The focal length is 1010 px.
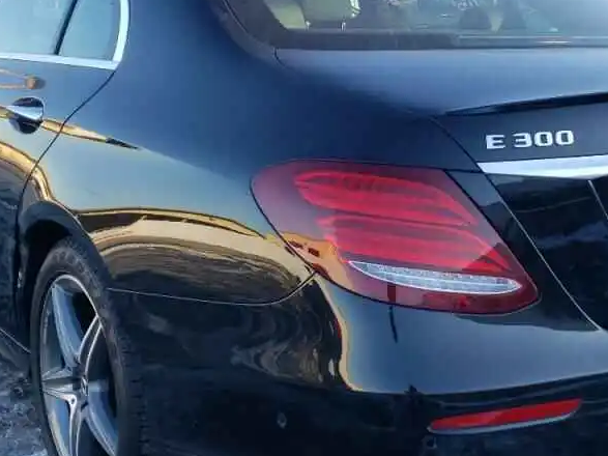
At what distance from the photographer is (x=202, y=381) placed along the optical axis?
6.89 ft

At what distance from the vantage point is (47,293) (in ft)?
9.04

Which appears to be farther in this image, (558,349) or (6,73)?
(6,73)

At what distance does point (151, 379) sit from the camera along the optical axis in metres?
2.24

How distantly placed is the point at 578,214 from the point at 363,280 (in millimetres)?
415

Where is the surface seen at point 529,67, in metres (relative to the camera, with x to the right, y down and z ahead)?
(0.47, -0.34, 2.12)

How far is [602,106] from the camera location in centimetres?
188

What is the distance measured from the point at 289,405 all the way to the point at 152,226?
56 cm

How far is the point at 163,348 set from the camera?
2.20m

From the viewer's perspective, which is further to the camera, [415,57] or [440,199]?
[415,57]

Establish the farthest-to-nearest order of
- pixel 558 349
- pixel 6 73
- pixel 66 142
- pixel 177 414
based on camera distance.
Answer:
pixel 6 73, pixel 66 142, pixel 177 414, pixel 558 349

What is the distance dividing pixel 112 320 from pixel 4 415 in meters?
1.35

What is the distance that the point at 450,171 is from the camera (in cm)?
178

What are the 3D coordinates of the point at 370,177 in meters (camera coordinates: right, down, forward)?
(0.12, -0.09, 1.81)

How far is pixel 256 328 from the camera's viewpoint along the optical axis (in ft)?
6.43

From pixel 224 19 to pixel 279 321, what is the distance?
786 mm

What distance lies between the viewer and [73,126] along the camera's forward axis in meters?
2.59

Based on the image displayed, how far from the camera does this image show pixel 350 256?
1.79 metres

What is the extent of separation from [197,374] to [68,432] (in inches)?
31.9

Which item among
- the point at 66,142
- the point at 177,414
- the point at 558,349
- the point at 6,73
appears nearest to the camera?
the point at 558,349

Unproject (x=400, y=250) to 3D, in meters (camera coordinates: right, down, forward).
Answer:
(0.17, 0.04, 1.77)

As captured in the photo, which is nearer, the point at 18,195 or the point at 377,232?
the point at 377,232

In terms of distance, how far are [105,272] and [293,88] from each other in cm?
67
